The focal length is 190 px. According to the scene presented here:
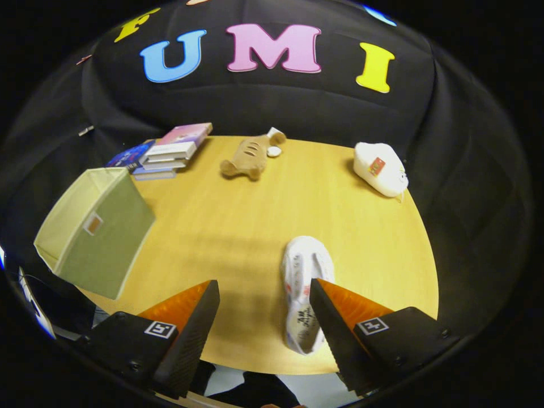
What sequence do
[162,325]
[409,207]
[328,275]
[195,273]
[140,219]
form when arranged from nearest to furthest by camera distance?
[162,325]
[328,275]
[195,273]
[140,219]
[409,207]

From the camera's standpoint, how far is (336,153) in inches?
25.92

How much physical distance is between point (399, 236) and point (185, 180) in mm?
621

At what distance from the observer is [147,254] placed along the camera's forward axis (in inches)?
12.85

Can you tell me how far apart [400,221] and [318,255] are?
0.294 meters

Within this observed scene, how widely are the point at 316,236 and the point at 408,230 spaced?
0.852 ft

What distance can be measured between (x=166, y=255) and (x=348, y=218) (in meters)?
0.418

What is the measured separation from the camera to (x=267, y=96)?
63.9 cm

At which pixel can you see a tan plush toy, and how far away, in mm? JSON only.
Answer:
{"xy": [247, 156], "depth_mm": 504}

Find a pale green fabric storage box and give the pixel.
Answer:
(93, 231)

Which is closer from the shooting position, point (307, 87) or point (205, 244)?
point (205, 244)

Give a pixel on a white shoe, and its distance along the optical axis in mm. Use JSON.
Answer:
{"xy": [303, 294], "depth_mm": 227}

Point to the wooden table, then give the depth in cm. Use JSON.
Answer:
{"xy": [233, 227], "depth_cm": 39.2}

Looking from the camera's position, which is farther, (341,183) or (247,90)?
(247,90)

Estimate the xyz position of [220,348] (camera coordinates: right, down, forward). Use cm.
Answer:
(-8.0, 26.2, 19.8)

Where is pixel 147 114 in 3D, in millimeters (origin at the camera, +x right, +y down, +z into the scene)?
(-624, -531, 678)

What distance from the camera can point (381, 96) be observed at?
0.568m

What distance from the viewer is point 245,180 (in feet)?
1.702

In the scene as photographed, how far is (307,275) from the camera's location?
24.9cm

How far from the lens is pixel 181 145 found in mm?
499

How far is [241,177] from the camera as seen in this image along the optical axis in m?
0.529
